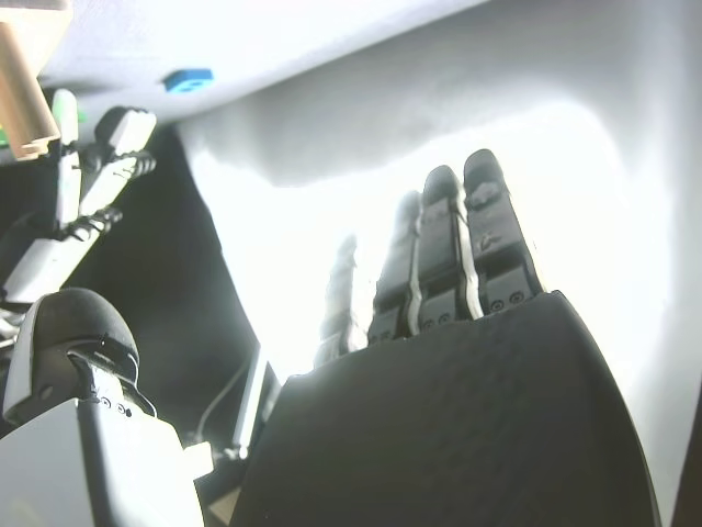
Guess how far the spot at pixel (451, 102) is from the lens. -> 288 millimeters
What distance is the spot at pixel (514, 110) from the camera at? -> 266 millimeters
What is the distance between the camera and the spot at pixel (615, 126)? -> 233 millimeters
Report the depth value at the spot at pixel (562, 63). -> 237 millimeters
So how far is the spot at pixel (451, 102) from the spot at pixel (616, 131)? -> 120 millimeters
